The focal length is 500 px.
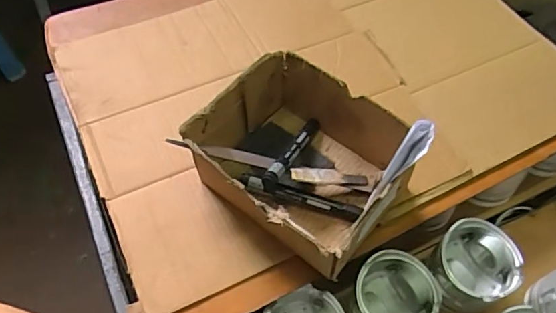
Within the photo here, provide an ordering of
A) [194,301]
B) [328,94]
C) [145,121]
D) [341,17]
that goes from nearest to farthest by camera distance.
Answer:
[194,301] → [328,94] → [145,121] → [341,17]

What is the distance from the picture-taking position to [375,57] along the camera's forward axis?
710 mm

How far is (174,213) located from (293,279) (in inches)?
6.10

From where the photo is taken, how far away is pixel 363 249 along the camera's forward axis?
555 millimetres

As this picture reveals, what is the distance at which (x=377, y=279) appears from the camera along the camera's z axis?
1.966 ft

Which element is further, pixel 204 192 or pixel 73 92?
pixel 73 92

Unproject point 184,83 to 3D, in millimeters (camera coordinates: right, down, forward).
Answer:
(-125, -98, 680)

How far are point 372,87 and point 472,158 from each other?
162mm

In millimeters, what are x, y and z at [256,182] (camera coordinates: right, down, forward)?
(-24, 29, 570)

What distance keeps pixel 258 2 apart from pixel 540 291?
55.8 cm

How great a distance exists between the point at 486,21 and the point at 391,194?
408mm

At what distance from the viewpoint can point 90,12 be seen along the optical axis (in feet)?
2.486

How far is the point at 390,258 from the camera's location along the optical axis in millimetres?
567

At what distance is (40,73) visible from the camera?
5.730ft

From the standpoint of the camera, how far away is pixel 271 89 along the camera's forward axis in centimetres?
60.7

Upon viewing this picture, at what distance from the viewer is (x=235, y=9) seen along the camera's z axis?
30.21 inches

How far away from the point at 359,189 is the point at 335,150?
0.064 m

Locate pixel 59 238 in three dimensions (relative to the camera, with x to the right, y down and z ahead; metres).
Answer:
(-0.616, 0.230, 1.439)

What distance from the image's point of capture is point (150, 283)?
0.527m

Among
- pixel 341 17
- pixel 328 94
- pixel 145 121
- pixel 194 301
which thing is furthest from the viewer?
pixel 341 17

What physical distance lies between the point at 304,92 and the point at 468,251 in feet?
0.920

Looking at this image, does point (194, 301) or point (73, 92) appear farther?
point (73, 92)

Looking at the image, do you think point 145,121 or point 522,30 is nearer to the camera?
point 145,121
